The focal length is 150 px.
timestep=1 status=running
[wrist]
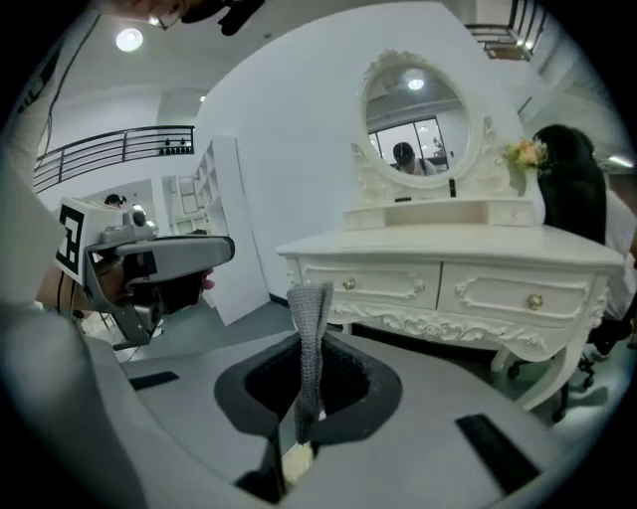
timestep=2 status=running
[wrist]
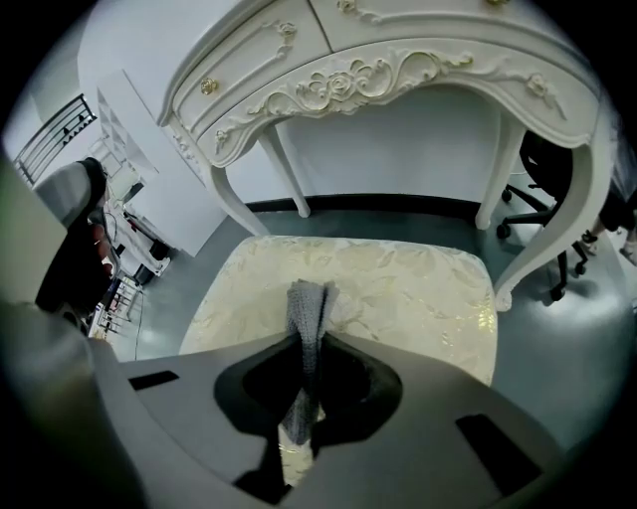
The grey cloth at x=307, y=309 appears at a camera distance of 10.4 centimetres.
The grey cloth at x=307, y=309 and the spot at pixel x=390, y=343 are 6.4 centimetres apart.
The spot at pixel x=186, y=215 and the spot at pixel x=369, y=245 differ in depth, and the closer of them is the spot at pixel x=369, y=245.
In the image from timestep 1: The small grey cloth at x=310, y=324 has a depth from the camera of 9.9 centimetres.
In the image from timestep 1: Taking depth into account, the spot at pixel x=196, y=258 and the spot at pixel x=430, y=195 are 70.8 centimetres apart.
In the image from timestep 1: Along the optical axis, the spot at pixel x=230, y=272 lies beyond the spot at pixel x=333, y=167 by 59.5 centimetres.
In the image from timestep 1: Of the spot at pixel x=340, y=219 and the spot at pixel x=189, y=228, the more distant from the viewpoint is the spot at pixel x=189, y=228.
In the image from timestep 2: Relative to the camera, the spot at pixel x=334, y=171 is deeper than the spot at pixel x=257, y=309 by 54.0 centimetres.
